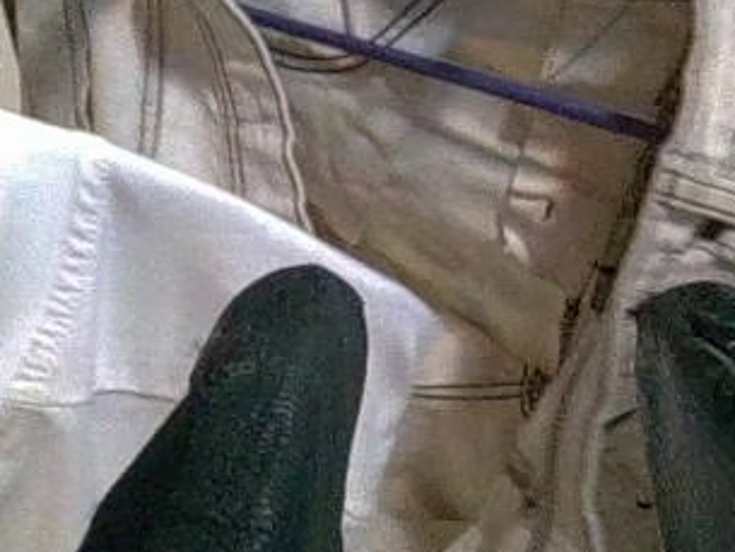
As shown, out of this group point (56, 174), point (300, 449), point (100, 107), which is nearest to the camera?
point (300, 449)

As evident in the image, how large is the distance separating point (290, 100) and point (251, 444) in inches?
12.16

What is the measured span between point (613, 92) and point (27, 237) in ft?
0.62

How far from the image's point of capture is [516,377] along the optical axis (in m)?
0.36

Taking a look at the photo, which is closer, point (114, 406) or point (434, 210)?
point (114, 406)

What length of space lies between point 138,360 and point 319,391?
0.545 feet

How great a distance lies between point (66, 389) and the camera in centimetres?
23.2

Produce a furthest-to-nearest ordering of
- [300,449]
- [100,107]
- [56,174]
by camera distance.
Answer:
[100,107] → [56,174] → [300,449]

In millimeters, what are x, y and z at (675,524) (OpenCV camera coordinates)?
(28, 23, 89)

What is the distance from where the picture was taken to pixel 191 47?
326 mm

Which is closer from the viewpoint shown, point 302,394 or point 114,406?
point 302,394

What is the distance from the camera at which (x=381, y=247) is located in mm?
384

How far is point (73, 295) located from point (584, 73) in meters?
0.18

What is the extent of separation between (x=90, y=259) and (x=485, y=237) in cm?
16.6

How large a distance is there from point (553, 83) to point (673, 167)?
0.07m

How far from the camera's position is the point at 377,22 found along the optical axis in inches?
13.63

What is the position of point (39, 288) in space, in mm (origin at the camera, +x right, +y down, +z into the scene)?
(-73, 3, 224)

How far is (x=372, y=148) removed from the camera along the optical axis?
365 mm

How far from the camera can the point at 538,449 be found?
30.8 centimetres

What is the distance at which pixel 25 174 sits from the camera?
214 millimetres

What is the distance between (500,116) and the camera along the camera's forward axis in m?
0.34

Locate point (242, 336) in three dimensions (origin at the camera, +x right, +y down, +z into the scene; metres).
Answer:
(-0.010, 0.005, 0.083)

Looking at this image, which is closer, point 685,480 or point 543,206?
point 685,480
